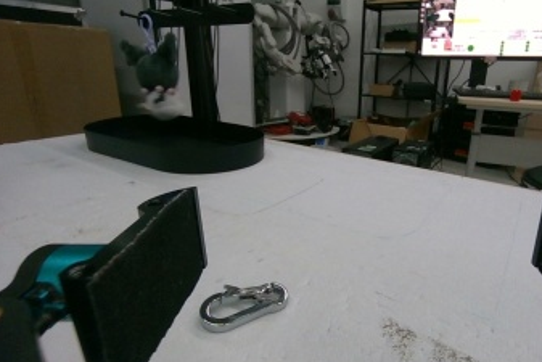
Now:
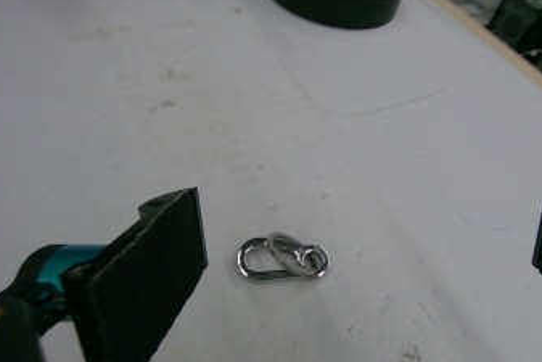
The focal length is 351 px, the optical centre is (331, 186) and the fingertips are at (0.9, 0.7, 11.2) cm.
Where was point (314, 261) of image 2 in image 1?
[274, 295]
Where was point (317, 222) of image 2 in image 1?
[263, 276]
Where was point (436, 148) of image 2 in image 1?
[335, 209]
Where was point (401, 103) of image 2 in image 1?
[295, 195]
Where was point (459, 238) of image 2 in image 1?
[382, 248]
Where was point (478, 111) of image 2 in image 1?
[354, 183]
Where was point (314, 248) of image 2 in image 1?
[269, 285]
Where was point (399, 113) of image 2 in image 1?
[296, 200]
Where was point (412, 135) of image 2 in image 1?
[313, 208]
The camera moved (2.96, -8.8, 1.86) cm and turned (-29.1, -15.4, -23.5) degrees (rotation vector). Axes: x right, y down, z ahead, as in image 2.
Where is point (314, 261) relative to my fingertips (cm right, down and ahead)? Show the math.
Match in image 1: (274, 295)
Lens distortion: small
Corrected for the turn = (274, 295) rotated by (29.1, 15.4, 23.5) degrees = (367, 104)
Shift in y = 104 - 261 = -157 px
Pixels from centre = 104 - 186 = -82 px
Depth = (focal length * move down - pixels from centre * move ahead) / shift = (351 * (-8.8) - (-82) * 1.86) / (-157) = (-3088.8 - (-152.52)) / (-157) = -2936.28 / (-157) = 18.7 cm
Right of the camera = (x - centre x) * depth / focal length = (314 - 331) * 18.7 / 351 = -0.9 cm
Down from the camera = (y - centre y) * depth / focal length = (261 - 186) * 18.7 / 351 = 4.0 cm
Offset = (right, down, depth) - fingertips = (-0.9, 4.0, 18.7) - (0.9, 0.7, 11.2) = (-1.8, 3.3, 7.5) cm
Between the fingers? no
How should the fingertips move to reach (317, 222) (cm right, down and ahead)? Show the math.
Match in image 1: (263, 276)
Lens distortion: small
Corrected for the turn = (263, 276) rotated by (29.1, 15.4, 23.5) degrees = (364, 83)
Shift in y = 83 - 222 = -139 px
Pixels from centre = 83 - 186 = -103 px
Depth = (focal length * move down - pixels from centre * move ahead) / shift = (351 * (-8.8) - (-103) * 1.86) / (-139) = (-3088.8 - (-191.58)) / (-139) = -2897.22 / (-139) = 20.8 cm
Right of the camera = (x - centre x) * depth / focal length = (317 - 331) * 20.8 / 351 = -0.8 cm
Down from the camera = (y - centre y) * depth / focal length = (222 - 186) * 20.8 / 351 = 2.1 cm
Offset = (right, down, depth) - fingertips = (-0.8, 2.1, 20.8) - (0.9, 0.7, 11.2) = (-1.7, 1.4, 9.6) cm
Between the fingers? no
